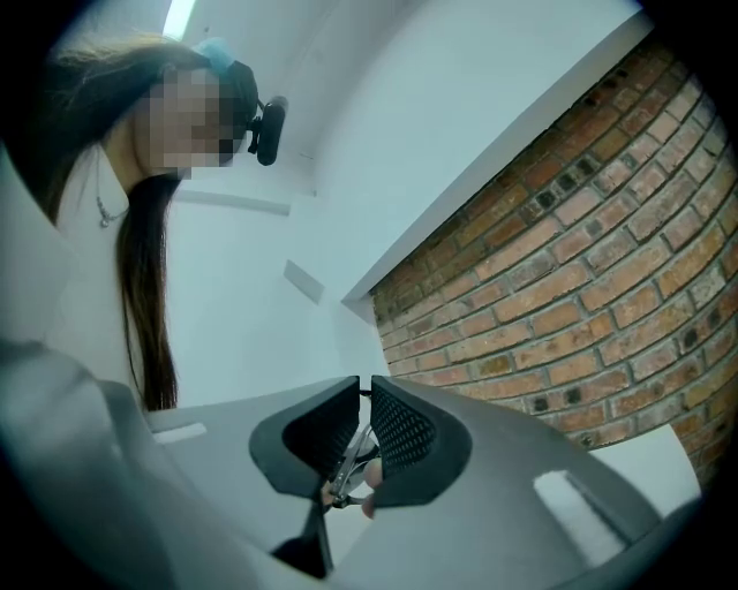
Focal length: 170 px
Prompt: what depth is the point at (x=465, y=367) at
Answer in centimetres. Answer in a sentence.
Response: The distance from the camera to the point at (x=465, y=367) is 43.5 cm.

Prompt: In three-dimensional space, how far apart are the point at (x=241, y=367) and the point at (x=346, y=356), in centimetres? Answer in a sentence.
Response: A straight line from the point at (x=241, y=367) to the point at (x=346, y=356) would be 40.7 cm long.

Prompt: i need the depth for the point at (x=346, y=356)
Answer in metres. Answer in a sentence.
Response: Looking through the camera, the point at (x=346, y=356) is about 0.692 m away.

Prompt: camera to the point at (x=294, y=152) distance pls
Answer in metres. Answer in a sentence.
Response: From where the picture was taken, the point at (x=294, y=152) is about 1.297 m away.

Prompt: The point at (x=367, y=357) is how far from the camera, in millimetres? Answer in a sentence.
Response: In camera coordinates, the point at (x=367, y=357) has a depth of 719 mm.

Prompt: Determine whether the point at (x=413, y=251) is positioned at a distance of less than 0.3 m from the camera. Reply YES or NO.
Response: NO

